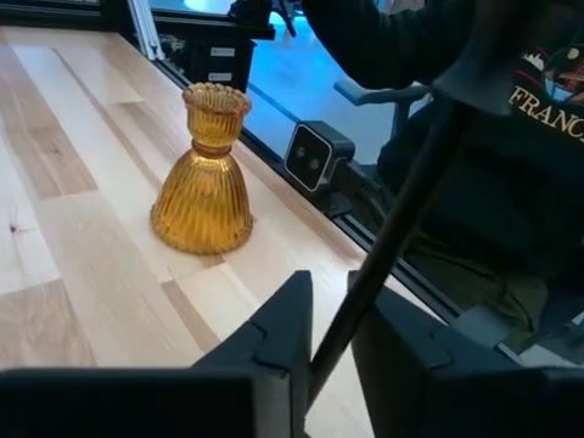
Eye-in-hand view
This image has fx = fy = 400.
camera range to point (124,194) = 0.292 m
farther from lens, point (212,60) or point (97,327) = Point (212,60)
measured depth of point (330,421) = 0.187 m
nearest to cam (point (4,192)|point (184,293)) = Point (184,293)
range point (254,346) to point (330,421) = 0.146 m
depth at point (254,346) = 0.065 m
